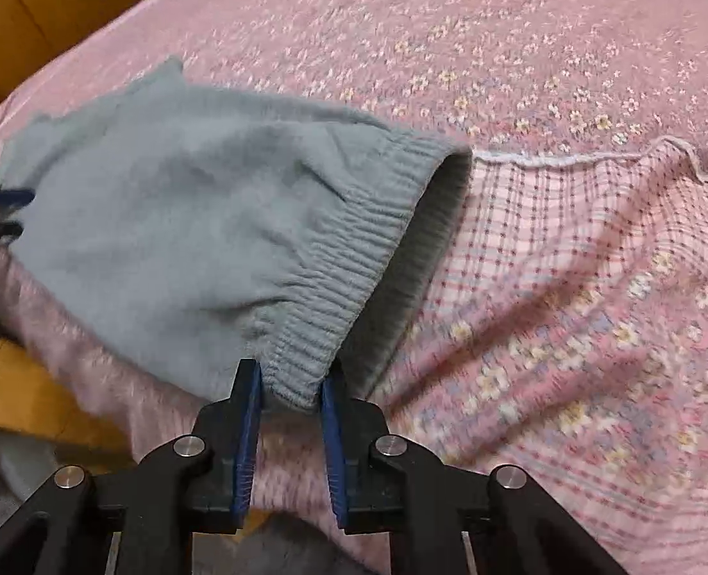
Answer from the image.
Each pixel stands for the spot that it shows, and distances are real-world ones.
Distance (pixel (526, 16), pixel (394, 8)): 130 mm.
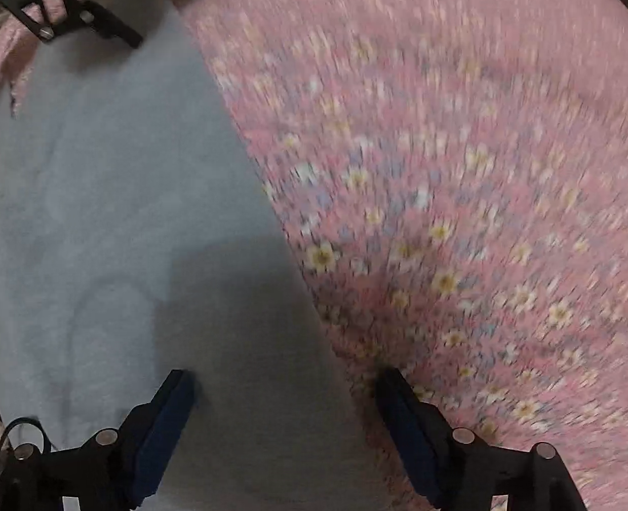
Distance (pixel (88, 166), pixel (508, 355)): 236 mm.
